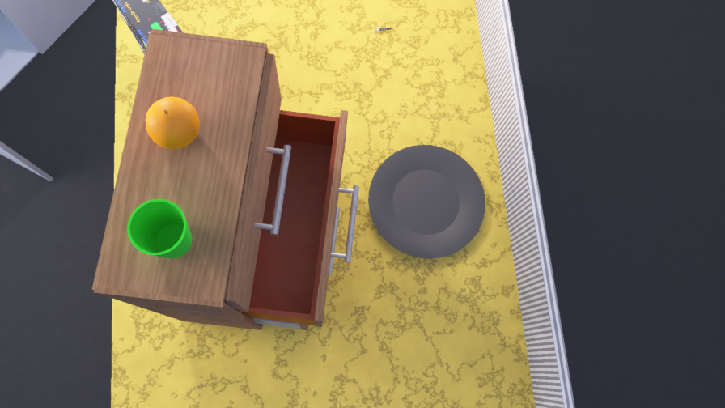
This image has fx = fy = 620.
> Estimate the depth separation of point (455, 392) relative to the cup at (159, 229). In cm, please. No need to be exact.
47 centimetres.
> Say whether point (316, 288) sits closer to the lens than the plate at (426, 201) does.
Yep.
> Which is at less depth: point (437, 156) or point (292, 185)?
Point (292, 185).
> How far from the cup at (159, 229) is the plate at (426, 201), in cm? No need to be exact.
70 centimetres.
